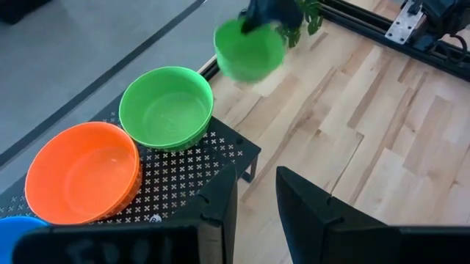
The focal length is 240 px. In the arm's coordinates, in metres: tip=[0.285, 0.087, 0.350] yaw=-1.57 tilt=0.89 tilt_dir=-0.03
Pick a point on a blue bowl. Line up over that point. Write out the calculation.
Blue bowl: pixel (18, 226)
Going straight down, the gripper lands at: (238, 250)
Gap right in the image: about -0.227 m
Gap up in the image: about 0.004 m
Image right, in the arm's axes = (cos(yaw), sin(yaw)) = (cos(-1.57), sin(-1.57)) = (0.001, -1.000)
Image up, in the arm's axes = (-sin(yaw), cos(yaw)) = (1.000, 0.001)
Move = gap right * image right + gap up * image up = -0.227 * (0.001, -1.000) + 0.004 * (1.000, 0.001) = (0.004, 0.227) m
Goal = tip + move = (0.285, 0.087) + (0.004, 0.227) = (0.289, 0.314) m
Distance to move = sqrt(0.004^2 + 0.227^2) = 0.227 m
Lined up to begin with (within 0.02 m)? 0.227 >= 0.02, so no
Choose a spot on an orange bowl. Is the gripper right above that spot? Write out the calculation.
Orange bowl: pixel (83, 172)
Going straight down, the gripper lands at: (238, 250)
Gap right in the image: about -0.203 m
Gap up in the image: about 0.075 m
Image right, in the arm's axes = (cos(yaw), sin(yaw)) = (cos(-1.57), sin(-1.57)) = (0.001, -1.000)
Image up, in the arm's axes = (-sin(yaw), cos(yaw)) = (1.000, 0.001)
Move = gap right * image right + gap up * image up = -0.203 * (0.001, -1.000) + 0.075 * (1.000, 0.001) = (0.075, 0.203) m
Goal = tip + move = (0.285, 0.087) + (0.075, 0.203) = (0.360, 0.290) m
Distance to move = sqrt(0.075^2 + 0.203^2) = 0.216 m
Lined up (within 0.02 m)? 0.216 >= 0.02, so no
